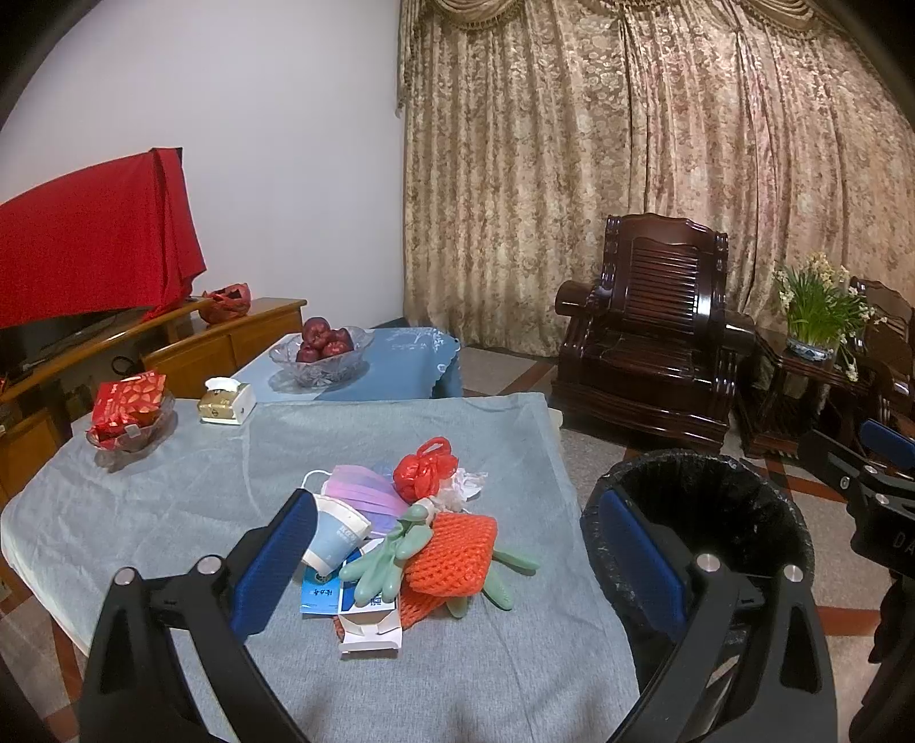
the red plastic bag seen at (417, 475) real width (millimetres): 52
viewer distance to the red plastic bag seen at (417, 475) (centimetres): 40.4
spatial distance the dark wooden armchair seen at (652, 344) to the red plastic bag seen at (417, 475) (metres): 1.495
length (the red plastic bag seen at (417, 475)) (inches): 3.2
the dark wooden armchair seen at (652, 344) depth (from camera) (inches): 58.5
